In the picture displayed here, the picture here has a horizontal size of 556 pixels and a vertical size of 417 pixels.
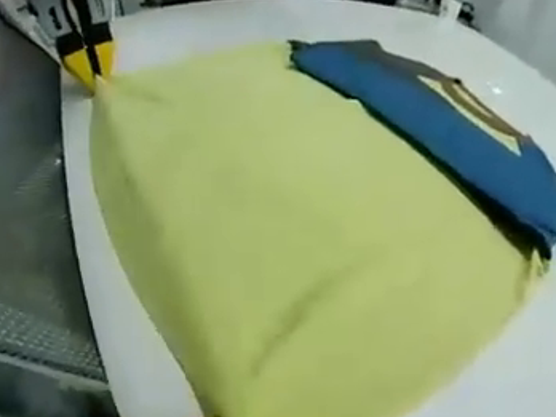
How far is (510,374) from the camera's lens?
5.19 inches

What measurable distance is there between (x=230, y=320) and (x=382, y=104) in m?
0.241

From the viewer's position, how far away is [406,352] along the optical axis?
0.447 ft

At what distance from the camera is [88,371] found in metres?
0.116

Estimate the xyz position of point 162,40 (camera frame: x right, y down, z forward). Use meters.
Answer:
(-0.142, -0.231, 0.394)

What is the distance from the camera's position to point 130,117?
0.246m

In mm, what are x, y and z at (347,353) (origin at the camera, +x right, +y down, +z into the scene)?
(31, 61, 133)

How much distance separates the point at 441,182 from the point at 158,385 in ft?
0.726

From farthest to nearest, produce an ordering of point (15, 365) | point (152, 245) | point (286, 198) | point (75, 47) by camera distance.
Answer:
1. point (75, 47)
2. point (286, 198)
3. point (152, 245)
4. point (15, 365)

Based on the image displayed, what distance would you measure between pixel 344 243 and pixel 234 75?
0.213 meters

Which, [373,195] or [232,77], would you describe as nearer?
[373,195]

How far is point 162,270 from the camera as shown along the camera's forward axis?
0.154 m

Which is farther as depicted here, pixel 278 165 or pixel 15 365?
pixel 278 165

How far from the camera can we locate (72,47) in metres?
0.251

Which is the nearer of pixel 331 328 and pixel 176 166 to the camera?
pixel 331 328

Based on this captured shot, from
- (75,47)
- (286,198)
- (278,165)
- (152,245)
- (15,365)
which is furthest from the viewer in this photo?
(75,47)

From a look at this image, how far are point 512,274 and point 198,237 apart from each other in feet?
0.636

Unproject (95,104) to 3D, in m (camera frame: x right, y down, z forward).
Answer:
(-0.160, -0.102, 0.266)

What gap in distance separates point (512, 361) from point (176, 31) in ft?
1.704

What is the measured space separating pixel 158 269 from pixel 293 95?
0.659 feet

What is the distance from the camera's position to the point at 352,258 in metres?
0.170

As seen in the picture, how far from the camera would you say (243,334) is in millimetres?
134

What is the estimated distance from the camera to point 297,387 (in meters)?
0.121
